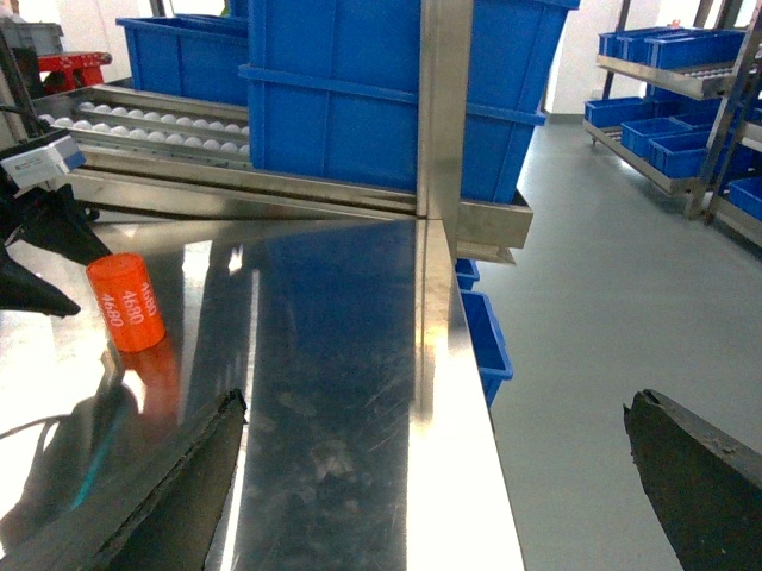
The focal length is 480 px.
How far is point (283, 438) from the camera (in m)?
0.357
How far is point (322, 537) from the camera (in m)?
0.288
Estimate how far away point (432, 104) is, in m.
0.650
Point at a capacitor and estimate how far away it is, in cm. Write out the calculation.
Location: (126, 303)
Edges: (110, 255), (147, 348)
Span in the image = sqrt((147 - 110)^2 + (348 - 255)^2) = 100 px
Real span: about 9.2 cm
Depth = focal length * real span / span in the image = 480 * 9.2 / 100 = 44.2 cm
